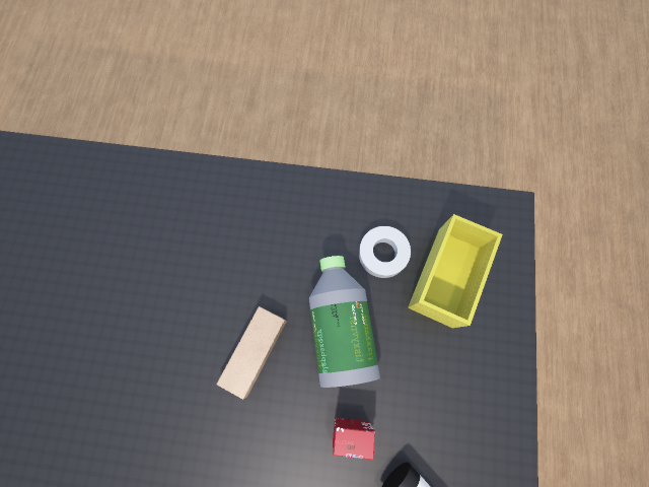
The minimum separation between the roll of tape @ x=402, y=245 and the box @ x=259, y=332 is 12.3 centimetres.
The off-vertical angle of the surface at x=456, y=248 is 90°.
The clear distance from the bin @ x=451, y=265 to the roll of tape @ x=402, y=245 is 2.4 centimetres.
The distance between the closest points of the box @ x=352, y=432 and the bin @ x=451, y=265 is 14.6 centimetres.
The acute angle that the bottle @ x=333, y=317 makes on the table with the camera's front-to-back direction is 7°.
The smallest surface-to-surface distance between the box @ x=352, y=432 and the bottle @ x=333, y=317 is 4.0 centimetres.
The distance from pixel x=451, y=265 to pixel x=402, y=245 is 7.3 centimetres.
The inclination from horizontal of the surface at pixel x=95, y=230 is 0°.
